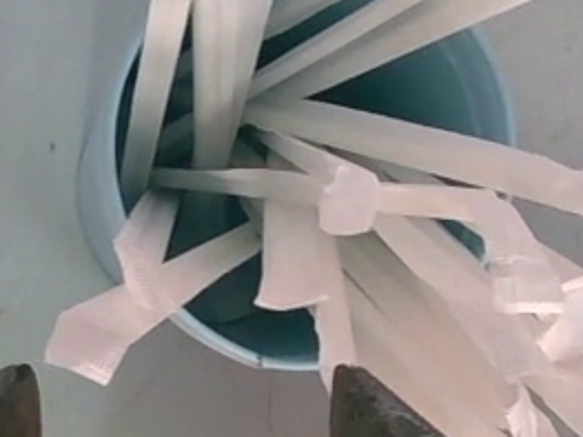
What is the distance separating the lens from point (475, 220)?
19.3cm

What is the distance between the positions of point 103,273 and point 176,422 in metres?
0.067

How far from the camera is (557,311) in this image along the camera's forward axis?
0.608 ft

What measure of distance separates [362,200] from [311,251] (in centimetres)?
2.1

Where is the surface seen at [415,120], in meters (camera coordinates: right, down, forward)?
(0.035, -0.028, 0.287)

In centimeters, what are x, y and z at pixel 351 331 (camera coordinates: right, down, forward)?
(1.2, 2.4, 20.5)

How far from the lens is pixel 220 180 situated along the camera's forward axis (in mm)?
275

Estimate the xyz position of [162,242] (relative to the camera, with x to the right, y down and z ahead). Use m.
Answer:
(-0.030, 0.006, 0.220)

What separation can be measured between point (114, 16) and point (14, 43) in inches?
1.60

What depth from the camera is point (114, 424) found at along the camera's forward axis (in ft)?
1.217

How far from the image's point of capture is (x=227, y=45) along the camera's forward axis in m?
0.245

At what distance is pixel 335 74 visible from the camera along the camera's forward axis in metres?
0.270

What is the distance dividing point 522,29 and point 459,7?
0.664 feet

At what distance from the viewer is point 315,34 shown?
0.897 ft

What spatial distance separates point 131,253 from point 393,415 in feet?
0.323

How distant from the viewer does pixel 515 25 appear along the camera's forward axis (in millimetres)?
423

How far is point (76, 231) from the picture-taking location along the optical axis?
371 millimetres

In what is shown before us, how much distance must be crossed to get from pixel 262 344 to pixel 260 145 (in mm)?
86
